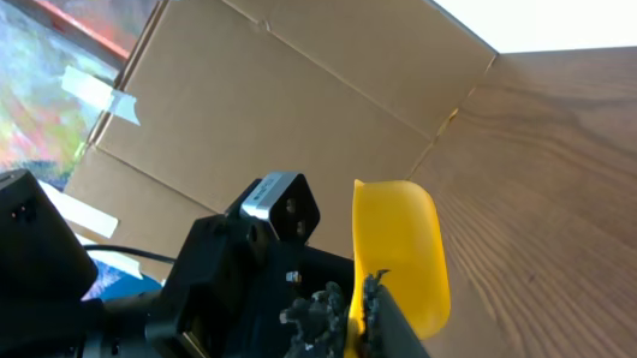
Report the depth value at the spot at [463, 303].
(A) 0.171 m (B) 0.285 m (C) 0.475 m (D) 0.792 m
(C) 0.475 m
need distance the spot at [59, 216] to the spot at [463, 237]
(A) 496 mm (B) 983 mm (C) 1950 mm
(A) 496 mm
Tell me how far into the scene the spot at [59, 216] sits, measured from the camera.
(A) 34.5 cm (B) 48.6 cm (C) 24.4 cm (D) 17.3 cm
(D) 17.3 cm
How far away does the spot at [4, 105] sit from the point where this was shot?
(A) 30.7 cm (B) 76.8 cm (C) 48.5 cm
(B) 76.8 cm
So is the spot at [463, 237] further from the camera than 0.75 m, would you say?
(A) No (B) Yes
(A) No
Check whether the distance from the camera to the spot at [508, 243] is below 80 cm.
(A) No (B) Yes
(B) Yes
